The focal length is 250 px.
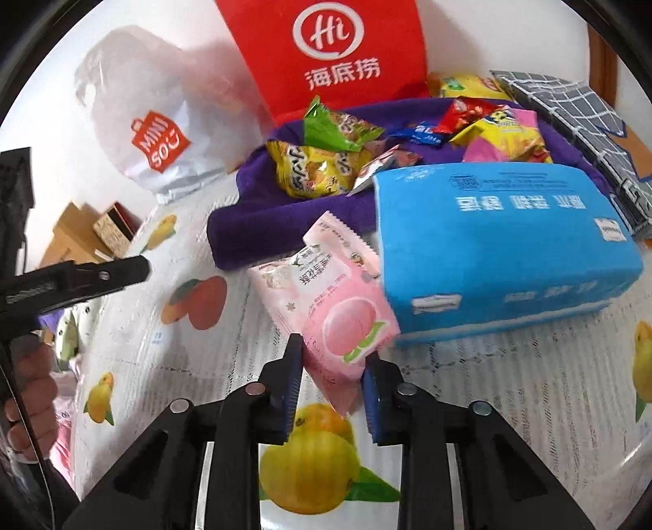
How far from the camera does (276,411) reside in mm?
70

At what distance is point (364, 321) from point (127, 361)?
247mm

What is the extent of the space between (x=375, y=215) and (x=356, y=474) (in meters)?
0.158

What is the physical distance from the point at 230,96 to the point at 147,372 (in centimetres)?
36.3

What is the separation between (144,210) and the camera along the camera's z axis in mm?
554

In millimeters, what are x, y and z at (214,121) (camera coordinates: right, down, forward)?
(-162, -215, 268)

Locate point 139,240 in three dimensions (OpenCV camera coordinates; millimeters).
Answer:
(-315, -61, 320)

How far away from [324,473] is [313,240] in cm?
13.1

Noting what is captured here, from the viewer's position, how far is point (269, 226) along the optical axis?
0.174m

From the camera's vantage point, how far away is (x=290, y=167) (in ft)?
0.600

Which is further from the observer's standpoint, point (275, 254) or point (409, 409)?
point (275, 254)

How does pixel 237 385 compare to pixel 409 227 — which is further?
pixel 237 385

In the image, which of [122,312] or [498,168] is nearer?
[498,168]

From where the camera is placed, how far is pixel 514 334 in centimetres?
11.2

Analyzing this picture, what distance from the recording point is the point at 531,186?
0.091 m

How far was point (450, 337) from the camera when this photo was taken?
118 mm

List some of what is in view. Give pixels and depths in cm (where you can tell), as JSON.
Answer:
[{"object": "blue tissue pack", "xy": [497, 245], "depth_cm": 8.3}, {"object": "purple cloth", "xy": [253, 232], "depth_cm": 18.0}, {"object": "fruit-print tablecloth", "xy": [183, 367], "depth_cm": 16.0}, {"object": "pink peach-print snack packet", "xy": [346, 318], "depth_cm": 9.3}, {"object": "grey checked cloth", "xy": [571, 106]}, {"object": "paler pink packet", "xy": [281, 281], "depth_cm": 12.3}]

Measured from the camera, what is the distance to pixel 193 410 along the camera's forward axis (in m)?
0.064
